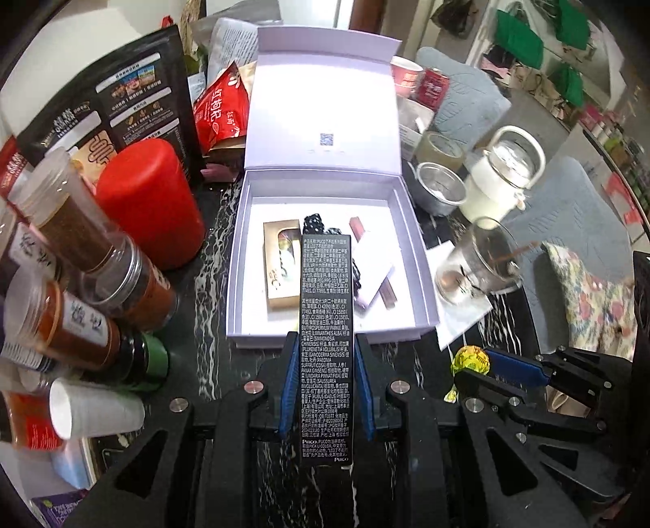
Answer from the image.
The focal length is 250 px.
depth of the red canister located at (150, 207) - 19.5 cm.
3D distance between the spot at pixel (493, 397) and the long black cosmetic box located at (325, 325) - 10.9 cm.
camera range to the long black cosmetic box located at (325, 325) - 11.2 cm.
